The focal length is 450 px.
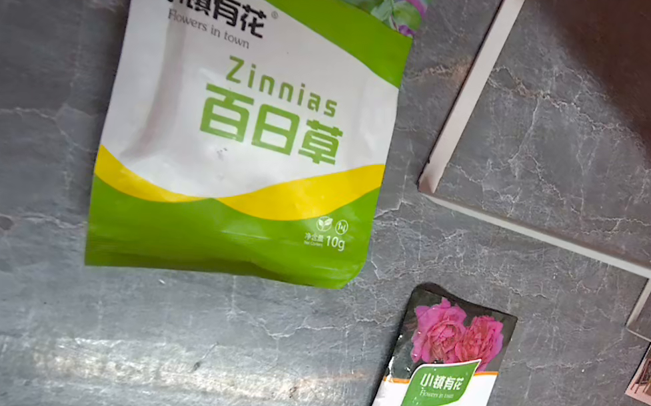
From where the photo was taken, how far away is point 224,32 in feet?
0.606

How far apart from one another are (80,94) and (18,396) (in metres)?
0.110

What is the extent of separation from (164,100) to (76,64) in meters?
0.028

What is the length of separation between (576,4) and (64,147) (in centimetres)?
27.0

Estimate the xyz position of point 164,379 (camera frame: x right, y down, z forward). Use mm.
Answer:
(-70, 75, 210)

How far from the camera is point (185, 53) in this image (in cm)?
18.2

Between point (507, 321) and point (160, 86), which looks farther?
point (507, 321)

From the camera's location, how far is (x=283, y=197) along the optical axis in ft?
0.688

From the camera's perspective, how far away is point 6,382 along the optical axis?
0.188 meters

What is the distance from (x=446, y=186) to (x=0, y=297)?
0.200m

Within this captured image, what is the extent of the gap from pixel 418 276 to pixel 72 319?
16.4cm

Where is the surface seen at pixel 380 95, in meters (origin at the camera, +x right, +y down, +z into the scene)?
(0.028, -0.046, 0.217)

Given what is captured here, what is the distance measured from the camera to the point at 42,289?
18.7 cm

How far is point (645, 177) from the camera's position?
32.8cm

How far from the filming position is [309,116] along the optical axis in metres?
0.202

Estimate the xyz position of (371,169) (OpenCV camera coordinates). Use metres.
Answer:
(0.024, -0.014, 0.223)

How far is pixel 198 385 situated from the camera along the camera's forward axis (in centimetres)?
21.6

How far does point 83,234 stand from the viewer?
18.9cm

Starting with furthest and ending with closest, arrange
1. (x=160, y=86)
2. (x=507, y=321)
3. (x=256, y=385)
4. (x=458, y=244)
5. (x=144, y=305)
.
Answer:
(x=507, y=321)
(x=458, y=244)
(x=256, y=385)
(x=144, y=305)
(x=160, y=86)

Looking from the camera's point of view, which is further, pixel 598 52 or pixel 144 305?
pixel 598 52

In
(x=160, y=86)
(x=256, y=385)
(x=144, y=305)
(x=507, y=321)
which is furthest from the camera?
(x=507, y=321)

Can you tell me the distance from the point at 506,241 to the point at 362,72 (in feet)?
0.476
